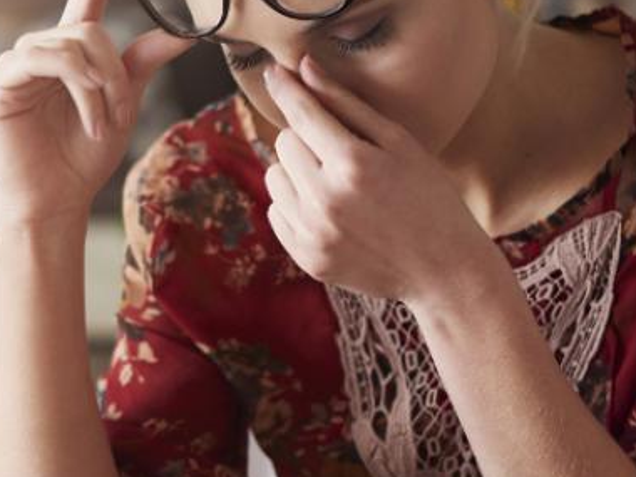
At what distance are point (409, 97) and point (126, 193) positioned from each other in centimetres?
26

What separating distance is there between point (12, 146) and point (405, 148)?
223 mm

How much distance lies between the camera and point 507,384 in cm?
92

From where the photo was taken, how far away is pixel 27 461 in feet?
3.32

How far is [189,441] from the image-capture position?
1145 millimetres

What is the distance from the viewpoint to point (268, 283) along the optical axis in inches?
46.5

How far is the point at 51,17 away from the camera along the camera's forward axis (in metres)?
4.83

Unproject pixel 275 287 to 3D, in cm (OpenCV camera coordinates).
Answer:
(-3, 3, 118)

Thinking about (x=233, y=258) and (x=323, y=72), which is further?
(x=233, y=258)

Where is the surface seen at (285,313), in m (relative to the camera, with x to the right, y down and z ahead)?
(-0.02, 0.05, 1.19)

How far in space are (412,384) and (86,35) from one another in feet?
1.13

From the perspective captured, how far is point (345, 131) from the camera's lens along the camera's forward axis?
955 mm

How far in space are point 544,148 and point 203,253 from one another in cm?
24

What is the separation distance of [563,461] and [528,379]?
0.05 m

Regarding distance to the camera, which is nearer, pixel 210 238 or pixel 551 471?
pixel 551 471

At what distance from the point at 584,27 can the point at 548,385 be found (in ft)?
1.32

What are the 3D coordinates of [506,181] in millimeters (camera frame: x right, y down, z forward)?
(124, -38, 1208)

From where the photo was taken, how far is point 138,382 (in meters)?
1.14

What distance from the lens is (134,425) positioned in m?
1.12

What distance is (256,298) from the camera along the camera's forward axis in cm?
118

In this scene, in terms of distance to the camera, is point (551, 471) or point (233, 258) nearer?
point (551, 471)
